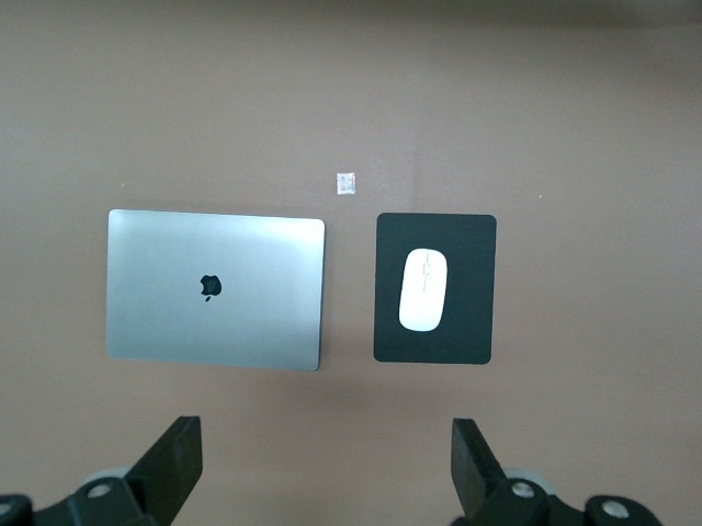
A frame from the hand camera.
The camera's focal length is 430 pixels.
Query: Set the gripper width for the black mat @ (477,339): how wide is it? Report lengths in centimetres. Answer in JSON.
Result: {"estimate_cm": 16.5}
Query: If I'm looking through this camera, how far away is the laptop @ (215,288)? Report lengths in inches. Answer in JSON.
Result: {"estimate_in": 23.2}
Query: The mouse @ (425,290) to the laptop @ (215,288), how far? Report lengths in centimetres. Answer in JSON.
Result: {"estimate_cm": 29.0}
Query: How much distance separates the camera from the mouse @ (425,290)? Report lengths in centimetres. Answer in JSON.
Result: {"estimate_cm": 58.8}
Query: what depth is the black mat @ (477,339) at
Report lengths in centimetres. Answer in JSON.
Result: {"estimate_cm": 59.0}
